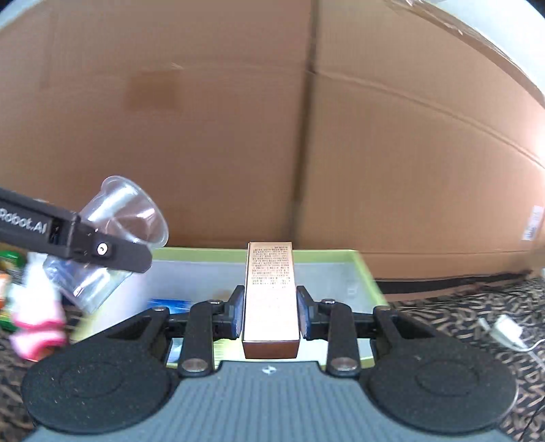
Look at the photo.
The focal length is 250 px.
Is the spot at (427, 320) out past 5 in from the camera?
yes
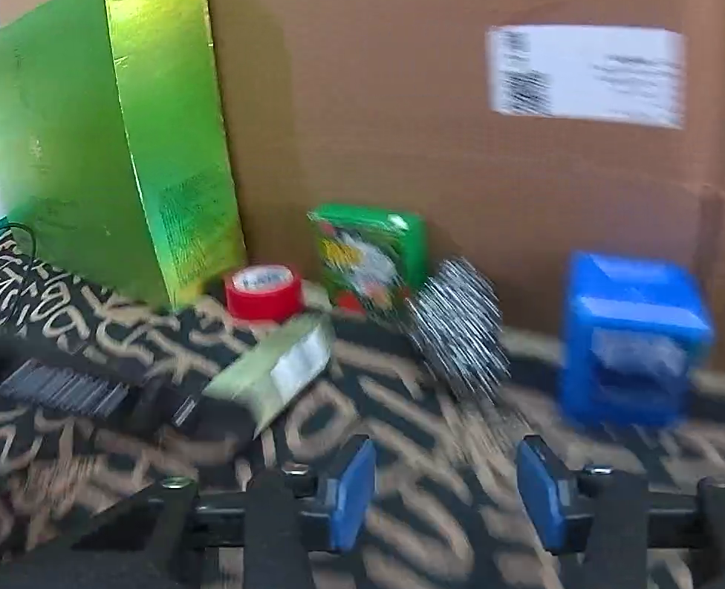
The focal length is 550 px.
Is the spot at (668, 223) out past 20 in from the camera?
no
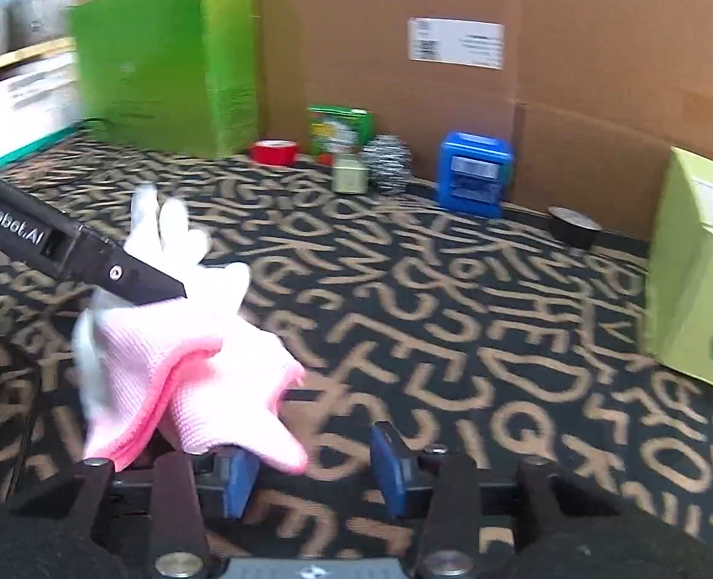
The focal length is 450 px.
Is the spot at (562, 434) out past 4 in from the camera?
yes
